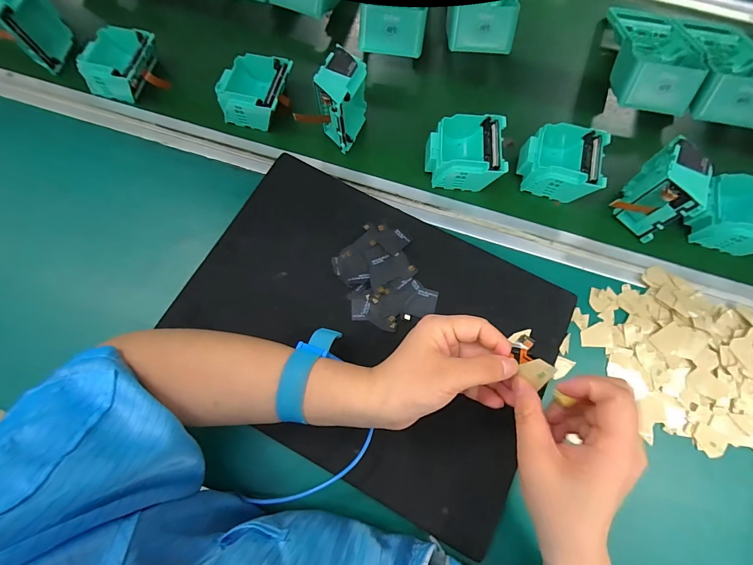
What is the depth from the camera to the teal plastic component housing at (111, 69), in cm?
41.2
